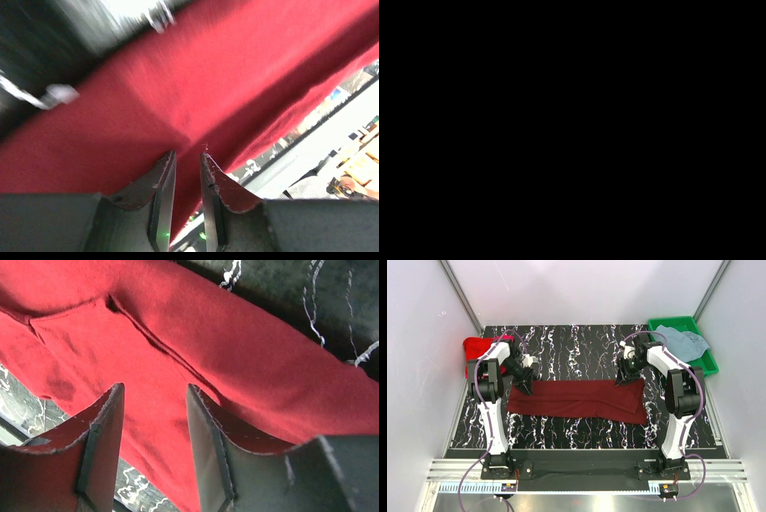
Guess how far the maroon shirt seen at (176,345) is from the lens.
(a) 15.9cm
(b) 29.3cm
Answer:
(a)
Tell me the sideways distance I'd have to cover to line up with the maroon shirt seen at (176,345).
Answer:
1.3cm to the right
